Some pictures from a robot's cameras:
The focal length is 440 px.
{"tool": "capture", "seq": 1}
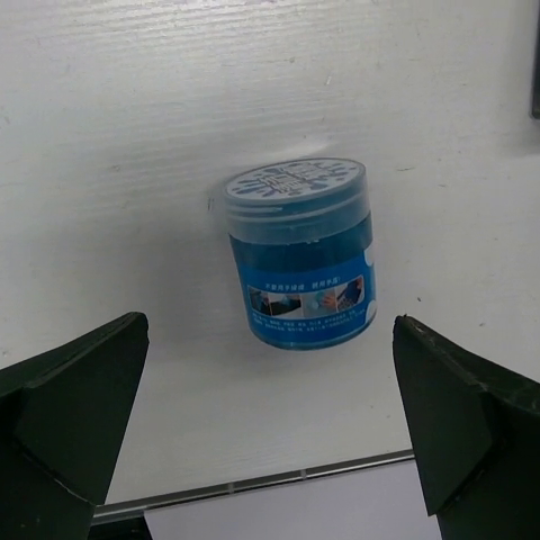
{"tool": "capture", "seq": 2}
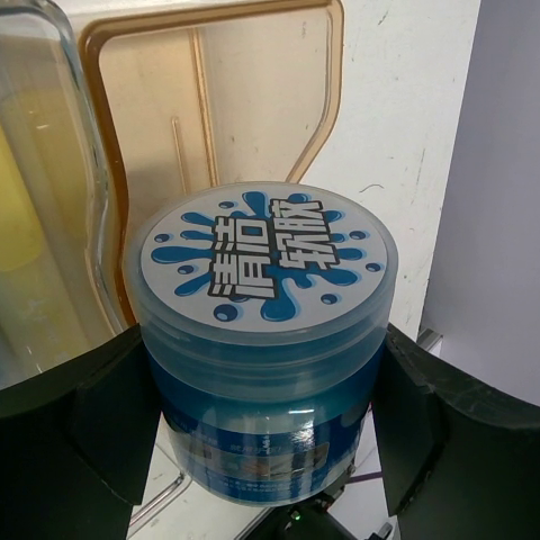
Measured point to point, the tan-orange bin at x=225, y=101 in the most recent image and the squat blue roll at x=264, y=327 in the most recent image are 0.13 meters apart.
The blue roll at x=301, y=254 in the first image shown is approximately 0.06 meters in width.
